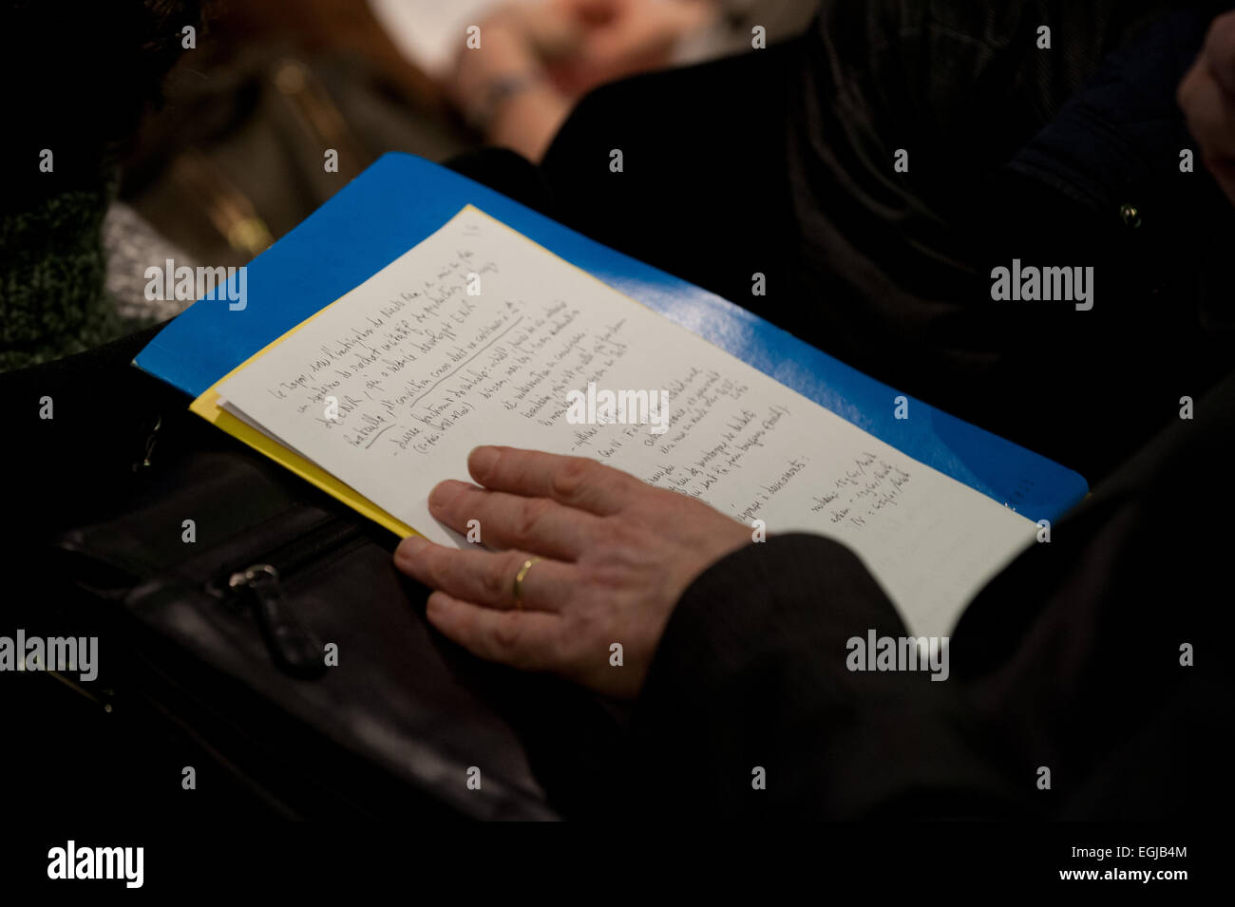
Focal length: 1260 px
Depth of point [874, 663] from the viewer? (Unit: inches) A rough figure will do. Approximately 15 inches.
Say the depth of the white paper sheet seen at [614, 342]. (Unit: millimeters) Approximately 506 millimeters.
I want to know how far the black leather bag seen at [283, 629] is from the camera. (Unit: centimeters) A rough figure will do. Approximately 42 centimeters.
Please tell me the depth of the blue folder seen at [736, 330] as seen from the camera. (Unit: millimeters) Approximately 529 millimeters.
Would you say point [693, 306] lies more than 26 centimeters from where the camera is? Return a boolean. True
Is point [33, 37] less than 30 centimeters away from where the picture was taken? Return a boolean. False
